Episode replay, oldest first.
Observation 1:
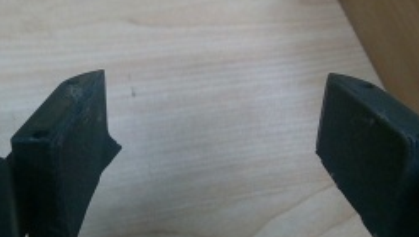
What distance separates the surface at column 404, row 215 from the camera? 3.1 inches.
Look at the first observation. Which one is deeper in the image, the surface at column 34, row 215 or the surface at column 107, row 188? The surface at column 107, row 188.
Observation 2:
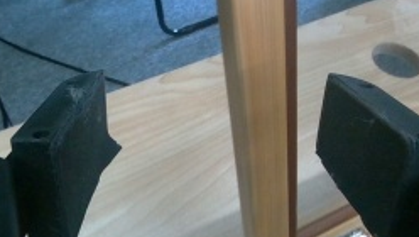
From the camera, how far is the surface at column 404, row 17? 16.8 inches.
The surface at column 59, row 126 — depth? 2.8 inches.
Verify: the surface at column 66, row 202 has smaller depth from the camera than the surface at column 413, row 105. Yes.
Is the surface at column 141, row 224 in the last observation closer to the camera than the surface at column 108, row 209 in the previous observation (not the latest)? No.
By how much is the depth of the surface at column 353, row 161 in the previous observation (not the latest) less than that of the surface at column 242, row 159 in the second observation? 2.4 inches.
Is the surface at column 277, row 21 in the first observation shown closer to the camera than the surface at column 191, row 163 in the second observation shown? Yes.
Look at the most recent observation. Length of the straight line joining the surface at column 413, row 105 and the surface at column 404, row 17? 5.1 inches.
